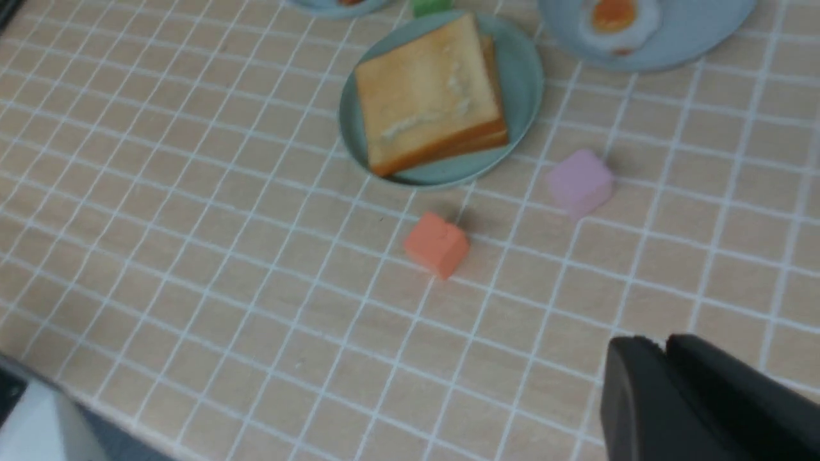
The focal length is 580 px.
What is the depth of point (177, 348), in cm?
51.3
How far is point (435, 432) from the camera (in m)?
0.428
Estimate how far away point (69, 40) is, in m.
0.729
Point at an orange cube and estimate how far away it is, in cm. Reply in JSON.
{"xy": [437, 245], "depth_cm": 45.0}
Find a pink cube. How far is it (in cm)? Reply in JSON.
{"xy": [579, 180], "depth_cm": 44.1}
